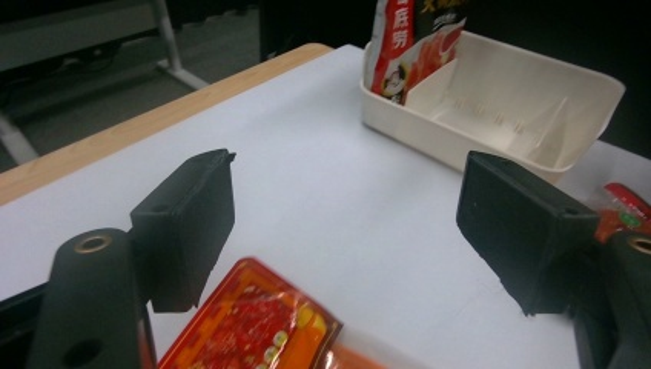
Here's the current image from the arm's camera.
[INFO] the surface at x=49, y=82 camera distance (m): 1.63
[INFO] the surface at x=645, y=223 camera depth (m): 0.30
[INFO] Euclidean distance the surface at x=49, y=82 to the surface at x=518, y=203 (m): 2.16
[INFO] the surface at x=518, y=203 range from camera (m): 0.08
[INFO] the surface at x=404, y=325 distance from lens (m): 0.24
[INFO] the surface at x=237, y=36 depth value (m): 2.14
[INFO] 3D dist the surface at x=404, y=325 to the surface at x=237, y=36 (m): 2.26
